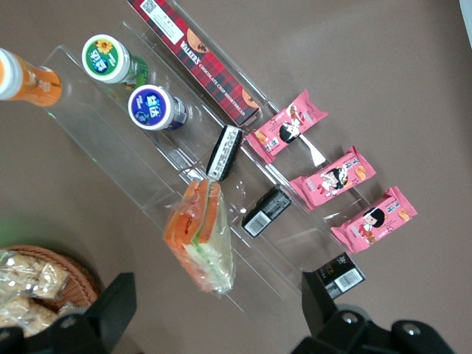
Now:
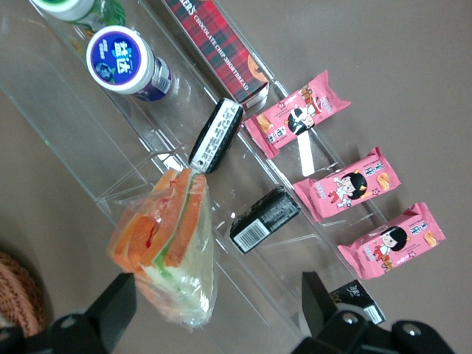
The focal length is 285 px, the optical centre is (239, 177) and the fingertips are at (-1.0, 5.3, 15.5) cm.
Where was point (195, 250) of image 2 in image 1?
[216, 233]
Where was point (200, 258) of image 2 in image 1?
[221, 240]
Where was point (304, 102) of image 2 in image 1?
[290, 117]
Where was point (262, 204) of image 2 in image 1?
[263, 200]
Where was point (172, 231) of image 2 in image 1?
[200, 222]
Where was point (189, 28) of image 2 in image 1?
[196, 74]
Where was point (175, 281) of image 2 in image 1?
[206, 254]
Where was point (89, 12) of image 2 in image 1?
[126, 75]
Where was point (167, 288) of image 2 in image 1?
[201, 260]
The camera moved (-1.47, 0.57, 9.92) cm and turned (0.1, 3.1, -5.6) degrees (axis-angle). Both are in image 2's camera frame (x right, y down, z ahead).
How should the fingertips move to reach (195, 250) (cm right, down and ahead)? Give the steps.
Match in image 1: (216, 233)
Lens distortion: small
Without the rotation = (216, 233) rotated by (-0.1, -3.1, 5.6) degrees = (195, 231)
Disparity in y = 231 - 250 = -19 px
Pixels from centre = 231 - 177 = 54 px
Depth = (focal length * move down - pixels from centre * move ahead) / disparity = (285 * 0.57 - 54 * 9.92) / (-19) = (162.45 - 535.68) / (-19) = -373.23 / (-19) = 19.6 cm
Right of the camera = (x - centre x) * depth / focal length = (195 - 239) * 19.6 / 285 = -3.0 cm
Down from the camera = (y - centre y) * depth / focal length = (250 - 177) * 19.6 / 285 = 5.0 cm
From the fingertips = (right, down, depth) - fingertips = (-3.0, 5.0, 19.6) - (-1.0, 5.3, 15.5) = (-2.0, -0.3, 4.1) cm
If I closed now, would that point be between the fingertips? no
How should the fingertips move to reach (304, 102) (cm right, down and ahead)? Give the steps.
Match in image 1: (290, 117)
Lens distortion: small
Without the rotation = (290, 117) rotated by (-0.1, -3.1, 5.6) degrees = (280, 123)
Disparity in x = 280 - 304 = -24 px
Pixels from centre = 280 - 239 = 41 px
Depth = (focal length * move right - pixels from centre * move ahead) / disparity = (285 * (-1.47) - 41 * 9.92) / (-24) = (-418.95 - 406.72) / (-24) = -825.67 / (-24) = 34.4 cm
Right of the camera = (x - centre x) * depth / focal length = (304 - 239) * 34.4 / 285 = 7.8 cm
Down from the camera = (y - centre y) * depth / focal length = (102 - 177) * 34.4 / 285 = -9.1 cm
From the fingertips = (right, down, depth) - fingertips = (7.8, -9.1, 34.4) - (-1.0, 5.3, 15.5) = (8.8, -14.4, 18.9) cm
If I closed now, would that point be between the fingertips? no
